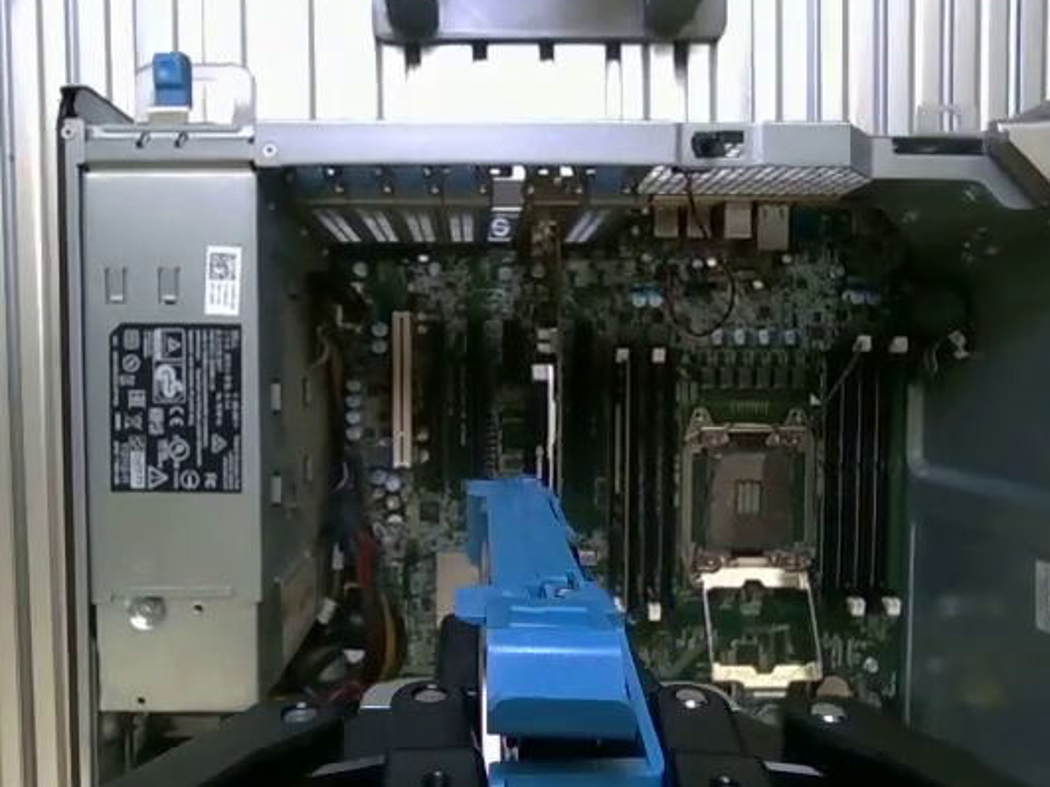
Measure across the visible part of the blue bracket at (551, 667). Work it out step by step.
Real size ≈ 2.1 cm
Edge pixels: (485, 680), (629, 653)
Apparent size = √((629 − 485)² + (680 − 653)²) = 147 px
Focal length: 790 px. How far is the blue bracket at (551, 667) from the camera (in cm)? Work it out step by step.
Depth = focal length × real size / apparent size = 790 × 2.1 / 147 = 11.3 cm
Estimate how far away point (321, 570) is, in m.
0.421
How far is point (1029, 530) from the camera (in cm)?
35.2
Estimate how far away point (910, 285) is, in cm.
44.1
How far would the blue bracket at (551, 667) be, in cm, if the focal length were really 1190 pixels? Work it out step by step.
Depth = focal length × real size / apparent size = 1190 × 2.1 / 147 = 17.0 cm
